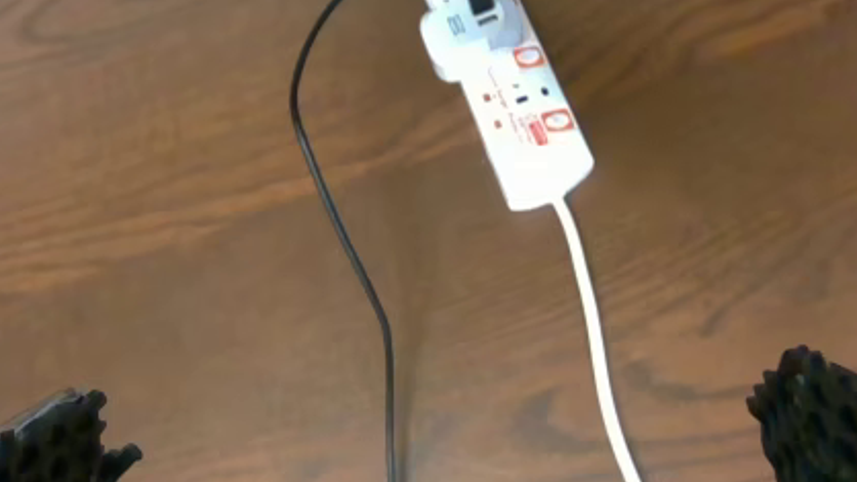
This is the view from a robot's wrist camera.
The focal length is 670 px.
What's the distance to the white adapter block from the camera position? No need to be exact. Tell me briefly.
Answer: About 468 millimetres.
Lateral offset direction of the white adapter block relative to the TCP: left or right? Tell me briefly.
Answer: Going by the photo, right.
